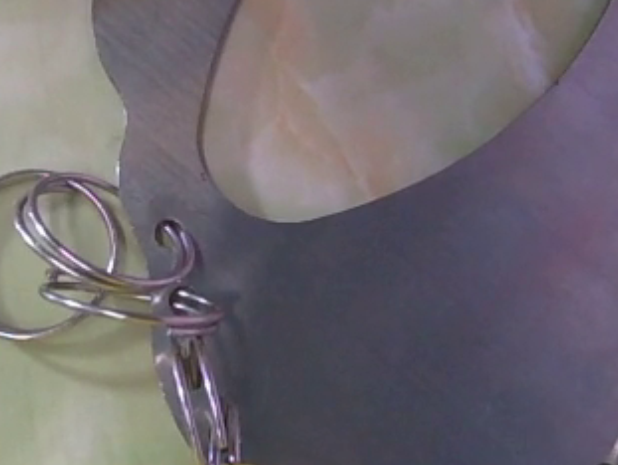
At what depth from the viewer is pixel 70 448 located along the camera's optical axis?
0.322ft

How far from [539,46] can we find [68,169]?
82 millimetres

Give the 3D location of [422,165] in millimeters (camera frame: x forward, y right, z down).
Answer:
(124, 17, -10)

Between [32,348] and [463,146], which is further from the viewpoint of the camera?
[463,146]

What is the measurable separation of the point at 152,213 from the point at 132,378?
2.3cm

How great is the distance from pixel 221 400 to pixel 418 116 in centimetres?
5.5

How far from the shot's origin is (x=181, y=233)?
10.8cm

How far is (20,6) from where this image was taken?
0.369 ft

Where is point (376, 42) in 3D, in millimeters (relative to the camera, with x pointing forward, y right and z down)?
(128, 11, -31)

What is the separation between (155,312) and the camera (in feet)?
0.344

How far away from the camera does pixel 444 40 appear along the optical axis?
0.132 meters

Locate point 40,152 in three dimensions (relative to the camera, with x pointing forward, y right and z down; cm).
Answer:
(10.7, -3.9, -1.2)

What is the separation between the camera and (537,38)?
0.451 feet

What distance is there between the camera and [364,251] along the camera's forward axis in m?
0.117

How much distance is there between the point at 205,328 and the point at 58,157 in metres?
0.032

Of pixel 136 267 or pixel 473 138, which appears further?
pixel 473 138

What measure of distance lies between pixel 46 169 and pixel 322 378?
0.160 feet

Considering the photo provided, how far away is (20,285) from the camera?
0.102 metres

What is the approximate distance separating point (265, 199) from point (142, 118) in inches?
0.87

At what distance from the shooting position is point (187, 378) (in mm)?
104
